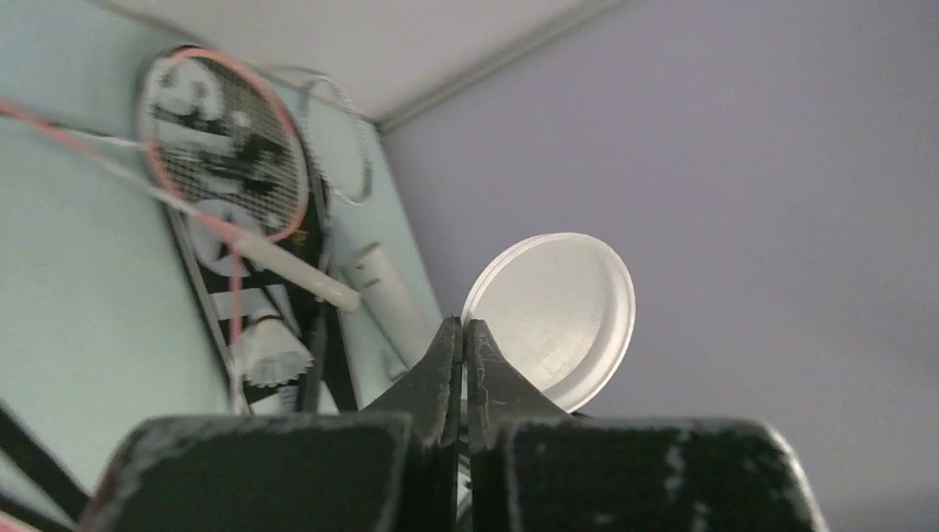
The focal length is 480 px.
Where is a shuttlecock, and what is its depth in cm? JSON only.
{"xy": [275, 355], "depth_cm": 50.9}
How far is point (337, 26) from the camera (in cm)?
70.3
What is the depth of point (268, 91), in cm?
62.8
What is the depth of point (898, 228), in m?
0.73
